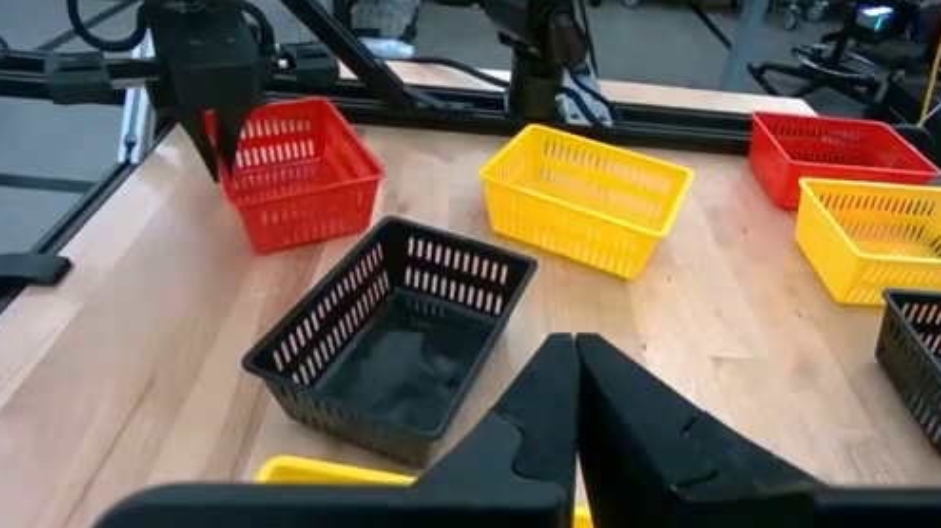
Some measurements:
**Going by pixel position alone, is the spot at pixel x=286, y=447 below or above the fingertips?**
Below.

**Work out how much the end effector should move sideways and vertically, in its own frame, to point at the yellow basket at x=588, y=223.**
43 mm right; 83 mm down.

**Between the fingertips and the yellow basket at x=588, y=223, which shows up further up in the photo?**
The yellow basket at x=588, y=223.

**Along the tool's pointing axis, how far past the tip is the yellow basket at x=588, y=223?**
334 mm.

